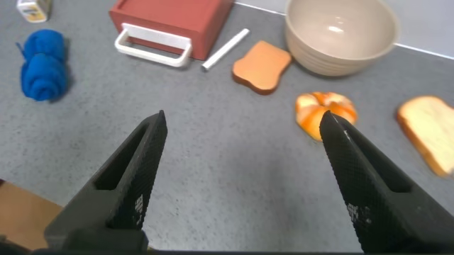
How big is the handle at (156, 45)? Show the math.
True size ≈ 15.3 cm
Endpoints: (118, 36), (190, 54)
Size in the image = sqrt((190 - 118)^2 + (54 - 36)^2) = 74 px
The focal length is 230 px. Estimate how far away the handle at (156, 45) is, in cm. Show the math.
Distance from the camera = focal length * true size / size in the image = 230 * 15.3 / 74 = 47.6 cm
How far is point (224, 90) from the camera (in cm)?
45.6
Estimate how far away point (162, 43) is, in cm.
46.8
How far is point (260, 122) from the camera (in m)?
0.424
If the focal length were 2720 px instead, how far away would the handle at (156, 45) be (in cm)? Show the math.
Distance from the camera = focal length * true size / size in the image = 2720 * 15.3 / 74 = 562.4 cm
